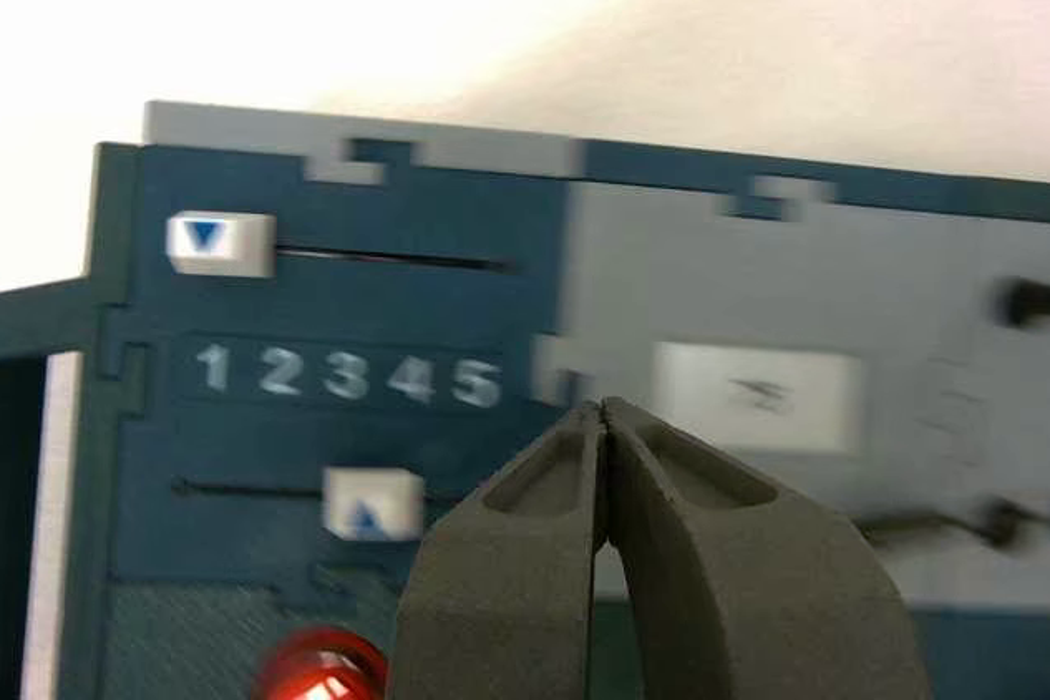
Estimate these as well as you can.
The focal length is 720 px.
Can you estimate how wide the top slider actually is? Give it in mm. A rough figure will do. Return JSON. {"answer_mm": 14}
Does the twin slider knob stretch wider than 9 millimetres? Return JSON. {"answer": true}
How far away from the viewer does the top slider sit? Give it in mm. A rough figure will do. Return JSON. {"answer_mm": 153}
